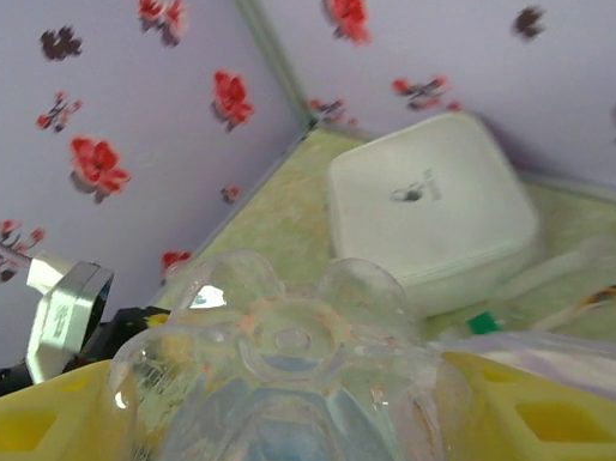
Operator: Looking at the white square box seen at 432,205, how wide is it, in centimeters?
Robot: 23.3 centimeters, roughly.
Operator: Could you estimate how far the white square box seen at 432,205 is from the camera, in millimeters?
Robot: Maybe 576 millimeters.
